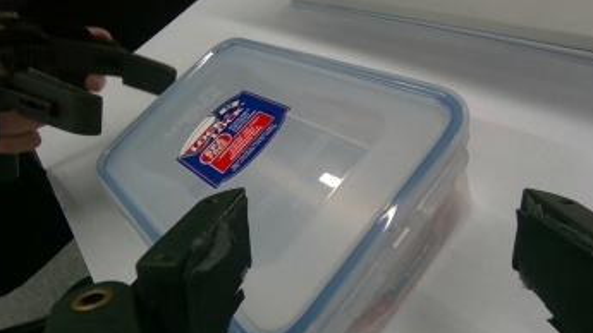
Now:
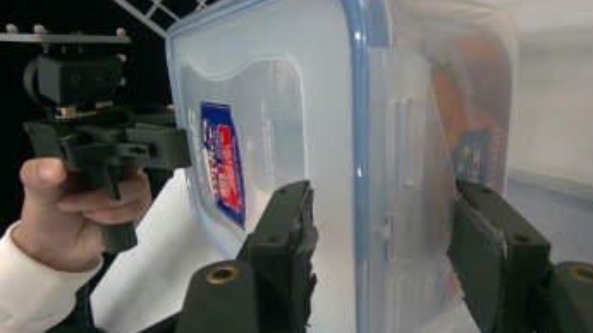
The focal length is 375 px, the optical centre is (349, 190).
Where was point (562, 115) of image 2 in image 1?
[567, 5]
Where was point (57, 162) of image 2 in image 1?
out of view
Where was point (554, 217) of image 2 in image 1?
[547, 69]
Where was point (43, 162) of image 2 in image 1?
out of view
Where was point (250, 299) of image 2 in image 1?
on the gripper
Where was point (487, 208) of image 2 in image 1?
on the gripper
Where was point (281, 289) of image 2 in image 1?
on the gripper
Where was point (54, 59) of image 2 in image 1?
out of view
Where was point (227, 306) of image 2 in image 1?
on the gripper
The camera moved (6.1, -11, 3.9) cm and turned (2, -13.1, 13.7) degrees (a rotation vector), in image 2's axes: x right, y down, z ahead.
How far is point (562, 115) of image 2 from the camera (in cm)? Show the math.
In image 1: (567, 5)
Lens distortion: small
Without the rotation = (567, 5) rotated by (-2, 13.1, -13.7) degrees = (634, -71)
Parallax in y = -71 - 115 = -186 px
Pixels from centre = -71 - 190 = -261 px
Depth = (focal length * move down - pixels from centre * move ahead) / parallax = (375 * (-11) - (-261) * 3.9) / (-186) = (-4125 - (-1017.9)) / (-186) = -3107.1 / (-186) = 16.7 cm
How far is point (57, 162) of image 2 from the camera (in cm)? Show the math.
In image 1: out of view, so can't triangulate
Depth by eye ≈ 23.4 cm
